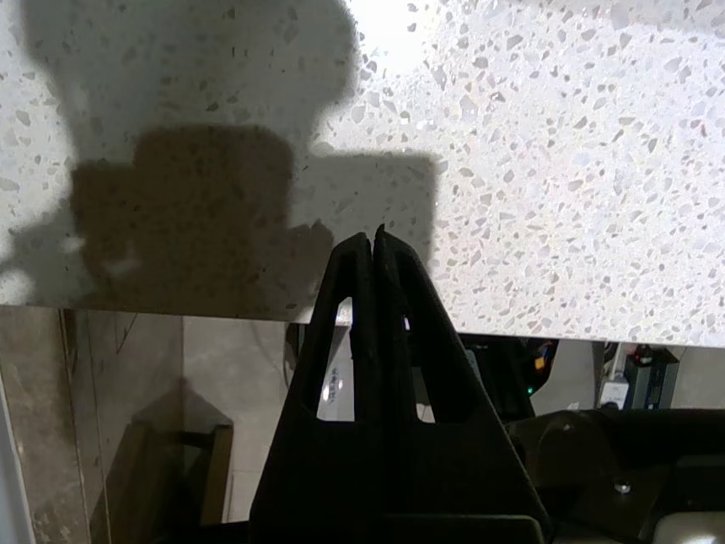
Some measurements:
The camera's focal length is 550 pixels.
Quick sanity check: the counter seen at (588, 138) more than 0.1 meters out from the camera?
yes
